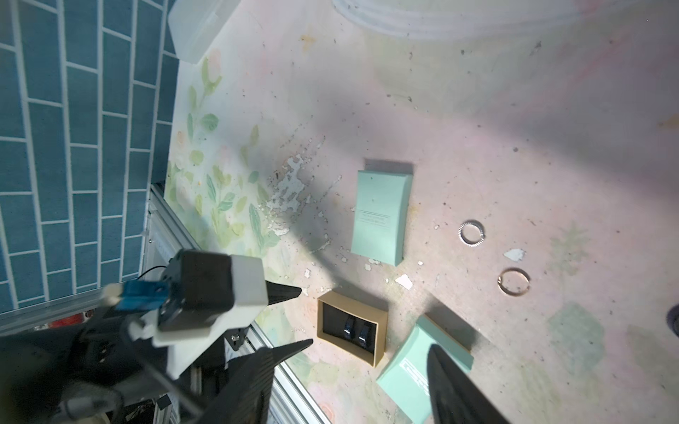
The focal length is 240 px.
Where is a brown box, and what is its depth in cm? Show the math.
Pixel: (347, 305)
Opposite edges: (317, 315), (385, 341)
Span in the image = sqrt((385 - 317)**2 + (341 - 315)**2) = 73 px
Actual span ~ 8.3 cm
Distance from the camera = focal length * actual span / span in the image = 240 * 8.3 / 73 = 27.3 cm
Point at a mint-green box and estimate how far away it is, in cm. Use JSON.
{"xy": [401, 380], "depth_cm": 21.9}
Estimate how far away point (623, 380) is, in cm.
15.9
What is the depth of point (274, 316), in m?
0.357
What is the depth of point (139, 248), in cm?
61.4
